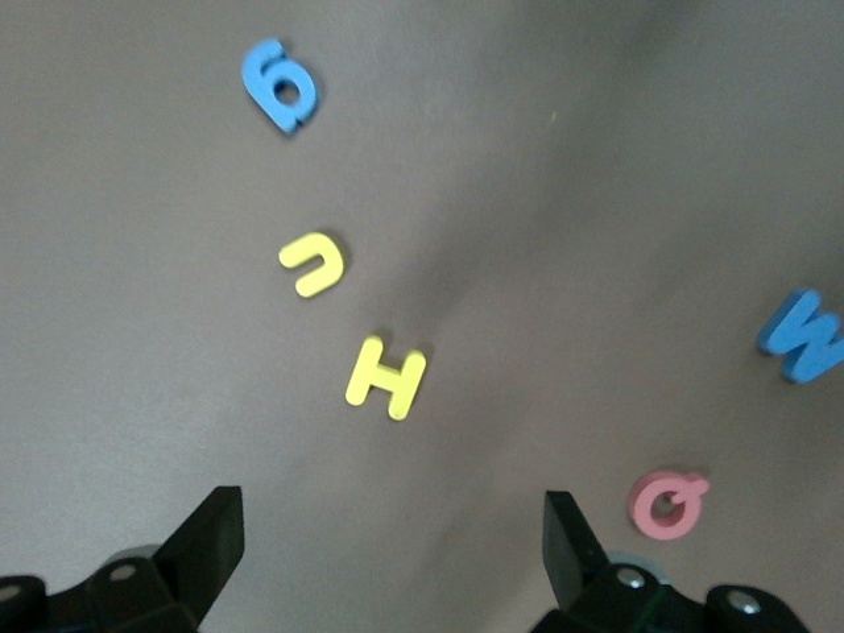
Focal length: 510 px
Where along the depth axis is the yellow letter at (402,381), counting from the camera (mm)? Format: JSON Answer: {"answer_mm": 230}
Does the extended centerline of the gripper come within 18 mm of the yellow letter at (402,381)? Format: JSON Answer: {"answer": false}
